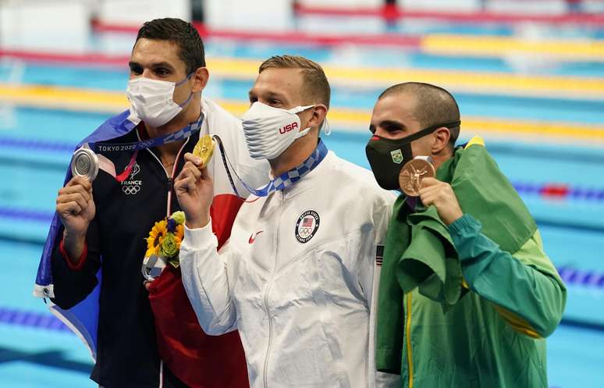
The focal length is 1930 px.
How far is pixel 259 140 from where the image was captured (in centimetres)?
507

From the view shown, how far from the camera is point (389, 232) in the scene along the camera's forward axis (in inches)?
181

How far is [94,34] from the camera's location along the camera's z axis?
32.9 m

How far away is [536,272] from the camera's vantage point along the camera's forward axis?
13.7 ft

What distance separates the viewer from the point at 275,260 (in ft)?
16.5

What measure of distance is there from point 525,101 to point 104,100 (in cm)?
502

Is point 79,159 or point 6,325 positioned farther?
point 6,325

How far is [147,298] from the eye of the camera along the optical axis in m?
5.57

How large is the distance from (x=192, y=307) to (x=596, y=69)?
22.1 meters

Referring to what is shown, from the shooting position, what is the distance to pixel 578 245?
45.1ft

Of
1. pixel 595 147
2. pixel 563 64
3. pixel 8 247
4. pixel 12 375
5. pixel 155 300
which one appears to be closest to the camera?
pixel 155 300

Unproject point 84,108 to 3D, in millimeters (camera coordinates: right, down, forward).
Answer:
(-2528, -990, 22406)

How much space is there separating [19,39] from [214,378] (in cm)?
2467

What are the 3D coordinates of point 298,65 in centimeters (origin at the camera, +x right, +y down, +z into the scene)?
(-1, -34, 511)

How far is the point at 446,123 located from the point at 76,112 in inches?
744

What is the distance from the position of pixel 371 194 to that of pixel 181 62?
1.07 m

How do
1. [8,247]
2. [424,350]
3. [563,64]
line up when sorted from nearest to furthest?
[424,350] < [8,247] < [563,64]

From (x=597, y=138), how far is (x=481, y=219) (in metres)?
14.2

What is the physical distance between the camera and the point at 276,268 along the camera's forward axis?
501cm

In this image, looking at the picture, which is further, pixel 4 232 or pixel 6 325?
pixel 4 232

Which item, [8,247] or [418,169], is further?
[8,247]

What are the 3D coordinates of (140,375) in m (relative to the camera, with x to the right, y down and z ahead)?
(-0.47, 0.53, 5.57)

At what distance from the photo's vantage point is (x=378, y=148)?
466cm
